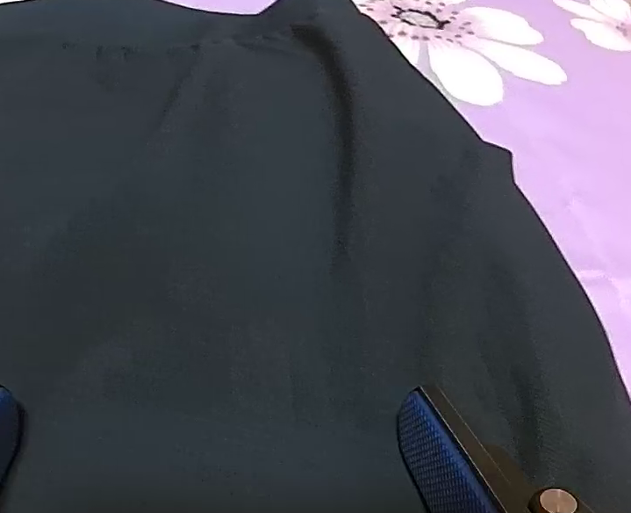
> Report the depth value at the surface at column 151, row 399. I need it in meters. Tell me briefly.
Maybe 0.109 m.
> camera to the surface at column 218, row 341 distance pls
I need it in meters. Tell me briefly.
About 0.121 m from the camera.
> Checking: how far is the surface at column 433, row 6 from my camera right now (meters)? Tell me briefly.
0.417 m or so.
